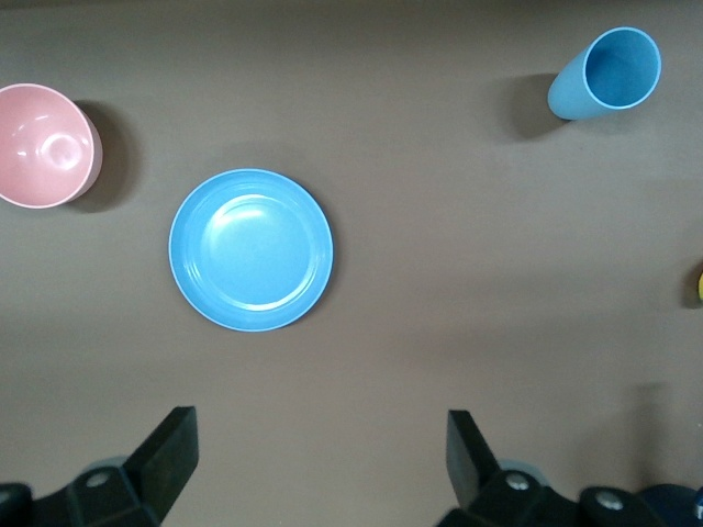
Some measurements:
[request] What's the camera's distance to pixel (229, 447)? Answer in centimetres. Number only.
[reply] 57.2
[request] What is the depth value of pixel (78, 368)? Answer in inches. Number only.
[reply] 21.9
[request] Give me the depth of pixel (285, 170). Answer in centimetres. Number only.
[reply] 53.0
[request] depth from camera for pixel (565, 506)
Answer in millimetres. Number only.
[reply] 102
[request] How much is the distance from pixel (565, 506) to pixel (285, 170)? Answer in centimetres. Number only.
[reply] 48.3
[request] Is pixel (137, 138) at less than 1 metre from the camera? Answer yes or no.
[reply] Yes
